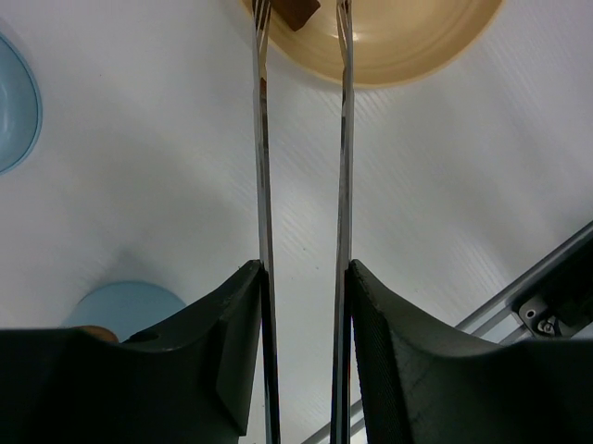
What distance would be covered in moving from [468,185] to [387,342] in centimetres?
26.3

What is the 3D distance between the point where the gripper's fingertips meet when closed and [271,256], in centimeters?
15.4

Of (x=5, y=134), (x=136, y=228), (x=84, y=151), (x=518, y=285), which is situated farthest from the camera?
(x=518, y=285)

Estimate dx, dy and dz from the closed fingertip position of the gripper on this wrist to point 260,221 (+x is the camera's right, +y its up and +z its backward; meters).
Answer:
(-0.034, 0.020, -0.142)

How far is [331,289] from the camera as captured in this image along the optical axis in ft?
1.04

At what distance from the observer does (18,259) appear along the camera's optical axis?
0.28 metres

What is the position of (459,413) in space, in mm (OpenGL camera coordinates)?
(21, -26, -49)

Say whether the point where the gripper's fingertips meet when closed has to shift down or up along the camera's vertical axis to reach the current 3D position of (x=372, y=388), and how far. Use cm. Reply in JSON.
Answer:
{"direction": "down", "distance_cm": 2.4}

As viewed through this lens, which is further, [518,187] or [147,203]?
[518,187]

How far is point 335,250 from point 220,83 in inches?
6.22

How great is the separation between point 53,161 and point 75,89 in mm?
55

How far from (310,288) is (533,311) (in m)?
0.21

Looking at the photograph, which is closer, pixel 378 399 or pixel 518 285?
pixel 378 399

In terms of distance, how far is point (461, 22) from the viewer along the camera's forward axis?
25.3 centimetres

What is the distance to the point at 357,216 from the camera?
11.80 inches

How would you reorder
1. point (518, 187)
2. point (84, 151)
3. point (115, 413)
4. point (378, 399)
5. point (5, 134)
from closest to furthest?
point (115, 413)
point (378, 399)
point (5, 134)
point (84, 151)
point (518, 187)

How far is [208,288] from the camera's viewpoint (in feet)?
1.00

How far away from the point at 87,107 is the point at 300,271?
20.2cm

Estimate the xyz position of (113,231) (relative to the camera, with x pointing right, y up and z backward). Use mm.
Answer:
(-147, -7, -281)

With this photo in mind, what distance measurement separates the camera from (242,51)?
0.25m

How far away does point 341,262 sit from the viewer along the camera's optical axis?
31.1 centimetres

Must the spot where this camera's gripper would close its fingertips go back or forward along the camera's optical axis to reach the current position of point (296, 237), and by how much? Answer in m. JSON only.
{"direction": "forward", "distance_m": 0.150}

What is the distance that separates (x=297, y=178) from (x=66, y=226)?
0.596ft

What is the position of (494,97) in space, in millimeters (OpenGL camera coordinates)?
(152, 99, -282)

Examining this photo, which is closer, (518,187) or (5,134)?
(5,134)

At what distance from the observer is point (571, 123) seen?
0.30 metres

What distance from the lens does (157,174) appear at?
272 millimetres
